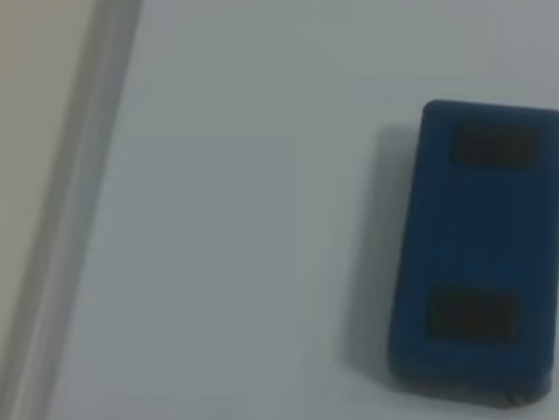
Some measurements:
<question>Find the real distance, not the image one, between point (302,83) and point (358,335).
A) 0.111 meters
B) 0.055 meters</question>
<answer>A</answer>
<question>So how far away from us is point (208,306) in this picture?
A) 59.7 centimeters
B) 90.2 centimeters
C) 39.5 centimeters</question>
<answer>C</answer>
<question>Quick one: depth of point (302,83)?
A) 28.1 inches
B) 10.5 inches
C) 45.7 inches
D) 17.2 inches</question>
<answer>D</answer>
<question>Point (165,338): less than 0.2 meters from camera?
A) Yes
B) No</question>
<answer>B</answer>
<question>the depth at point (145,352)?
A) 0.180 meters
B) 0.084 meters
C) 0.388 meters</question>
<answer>C</answer>
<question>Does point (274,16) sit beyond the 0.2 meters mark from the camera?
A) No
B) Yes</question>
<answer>B</answer>
